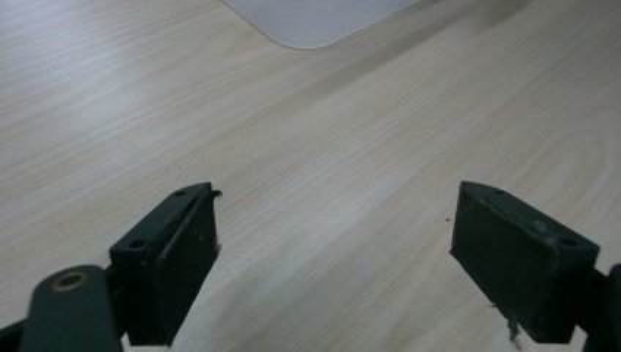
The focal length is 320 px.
Operator: So how far away from us is the spot at pixel (x=585, y=87) in this picture? Reply in plain English.
Robot: I'd say 20.7 centimetres.
Operator: i need the depth for the spot at pixel (x=369, y=159)
Reply in plain English.
Robot: Approximately 16.4 centimetres.
Operator: Is the spot at pixel (x=134, y=50) farther from the camera than the spot at pixel (x=9, y=137), or is it the other way around? Reply in plain English.
Robot: Farther: the spot at pixel (x=134, y=50)
Operator: Between the spot at pixel (x=9, y=137) and the spot at pixel (x=134, y=50), what's the distance? Reply in plain English.
Robot: Roughly 8.2 centimetres.
Operator: is the camera less than 40 centimetres away from the spot at pixel (x=198, y=106)
Answer yes or no.
Robot: yes
Operator: In this picture, how far from the camera is the spot at pixel (x=56, y=60)? Reply in plain English.
Robot: 18.8 centimetres.
